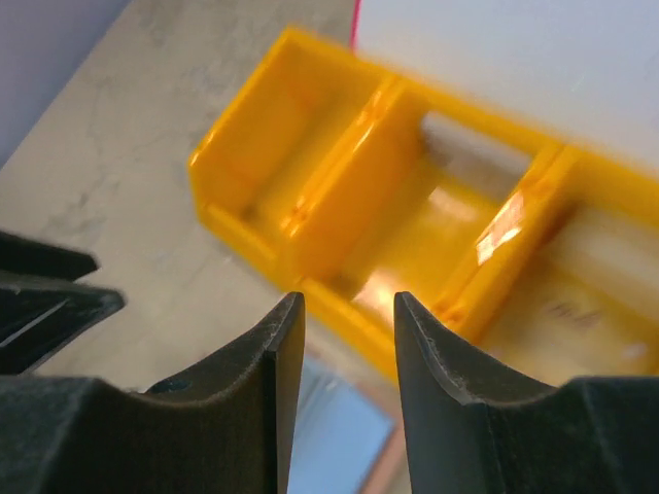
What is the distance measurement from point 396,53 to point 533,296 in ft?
0.725

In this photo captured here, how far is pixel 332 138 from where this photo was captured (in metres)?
0.412

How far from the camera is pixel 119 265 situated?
1.568ft

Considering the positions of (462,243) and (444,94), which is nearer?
(444,94)

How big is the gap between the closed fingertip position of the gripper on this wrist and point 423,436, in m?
0.071

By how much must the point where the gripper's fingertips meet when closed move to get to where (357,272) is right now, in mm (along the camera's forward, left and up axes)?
(210, -17, -3)

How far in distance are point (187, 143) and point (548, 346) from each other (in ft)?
1.321

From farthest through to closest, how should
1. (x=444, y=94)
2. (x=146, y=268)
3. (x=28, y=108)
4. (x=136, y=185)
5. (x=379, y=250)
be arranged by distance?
(x=28, y=108), (x=136, y=185), (x=146, y=268), (x=379, y=250), (x=444, y=94)

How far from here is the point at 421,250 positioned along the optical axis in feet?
1.121

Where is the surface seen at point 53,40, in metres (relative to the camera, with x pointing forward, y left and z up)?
(0.630, 0.377, 0.282)

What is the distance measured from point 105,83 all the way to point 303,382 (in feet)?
1.591

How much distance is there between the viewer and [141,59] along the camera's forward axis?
0.577m

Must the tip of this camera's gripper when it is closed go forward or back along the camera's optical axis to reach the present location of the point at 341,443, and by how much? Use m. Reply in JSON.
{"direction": "forward", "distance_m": 0.158}

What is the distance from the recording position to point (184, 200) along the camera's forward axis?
0.468 metres

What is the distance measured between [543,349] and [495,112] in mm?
155

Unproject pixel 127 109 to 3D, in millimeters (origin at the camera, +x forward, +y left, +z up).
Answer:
(557, 245, 167)

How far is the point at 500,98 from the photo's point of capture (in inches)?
12.33

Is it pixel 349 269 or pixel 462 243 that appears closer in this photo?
pixel 462 243

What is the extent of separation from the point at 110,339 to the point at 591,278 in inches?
16.83

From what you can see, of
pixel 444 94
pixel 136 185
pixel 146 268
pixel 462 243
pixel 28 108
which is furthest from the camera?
pixel 28 108

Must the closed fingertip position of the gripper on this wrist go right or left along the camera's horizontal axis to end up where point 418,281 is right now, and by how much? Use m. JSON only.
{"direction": "right", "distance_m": 0.061}

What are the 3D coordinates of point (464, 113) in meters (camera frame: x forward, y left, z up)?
(0.283, -0.087, 0.085)

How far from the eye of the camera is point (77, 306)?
27.5cm

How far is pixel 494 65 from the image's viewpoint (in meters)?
0.310

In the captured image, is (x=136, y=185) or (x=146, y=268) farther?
(x=136, y=185)

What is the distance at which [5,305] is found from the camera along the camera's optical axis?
0.249 meters

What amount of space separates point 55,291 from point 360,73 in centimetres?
24.7
